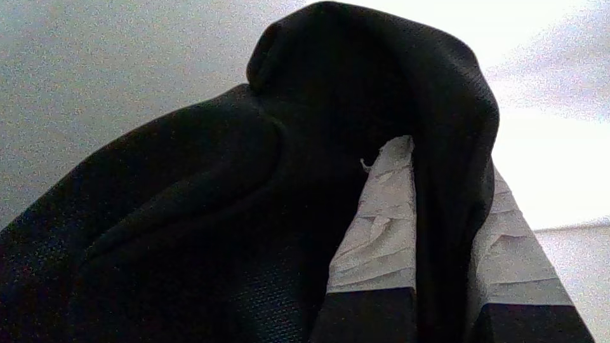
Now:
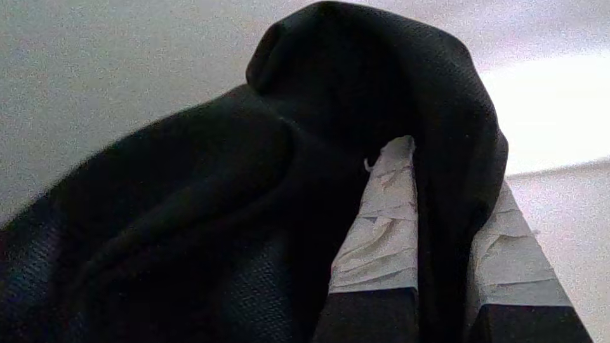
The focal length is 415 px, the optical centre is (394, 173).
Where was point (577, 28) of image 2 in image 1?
[559, 103]
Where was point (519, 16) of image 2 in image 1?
[513, 90]
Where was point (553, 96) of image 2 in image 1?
[542, 159]
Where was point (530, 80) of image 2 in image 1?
[523, 144]
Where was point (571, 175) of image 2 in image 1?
[561, 235]
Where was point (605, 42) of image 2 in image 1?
[582, 116]
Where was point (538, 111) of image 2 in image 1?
[530, 171]
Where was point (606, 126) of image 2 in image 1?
[589, 189]
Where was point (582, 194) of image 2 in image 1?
[570, 251]
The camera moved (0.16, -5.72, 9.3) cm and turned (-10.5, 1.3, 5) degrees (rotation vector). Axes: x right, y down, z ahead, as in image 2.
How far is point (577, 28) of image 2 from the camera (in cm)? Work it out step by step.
Match in image 1: (559, 103)
Lens distortion: small
Corrected for the turn = (559, 103) rotated by (10.5, -1.3, -5) degrees = (546, 8)
Shift in x = 546 - 577 = -31 px
Pixels from centre = 546 - 394 = 152 px
Depth = (focal length * move right - pixels from centre * move ahead) / shift = (415 * 0.16 - 152 * 9.3) / (-31) = (66.4 - 1413.6) / (-31) = -1347.2 / (-31) = 43.5 cm
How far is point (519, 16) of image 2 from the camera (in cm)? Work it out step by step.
Match in image 1: (513, 90)
Lens distortion: small
Corrected for the turn = (513, 90) rotated by (10.5, -1.3, -5) degrees = (498, -3)
Shift in x = 498 - 519 = -21 px
Pixels from centre = 498 - 394 = 104 px
Depth = (focal length * move right - pixels from centre * move ahead) / shift = (415 * 0.16 - 104 * 9.3) / (-21) = (66.4 - 967.2) / (-21) = -900.8 / (-21) = 42.9 cm
